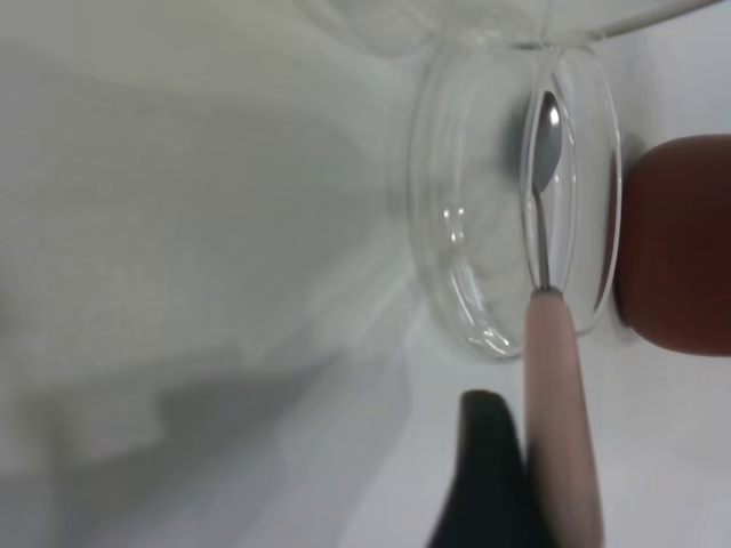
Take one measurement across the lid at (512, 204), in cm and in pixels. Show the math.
True span ≈ 9.3 cm
Endpoints: (508, 358), (518, 50)
Span in pixels = √((518 − 508)² + (358 − 50)²) = 308 px
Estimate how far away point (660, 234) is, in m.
0.276
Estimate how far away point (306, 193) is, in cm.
13.5
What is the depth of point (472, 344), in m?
0.196
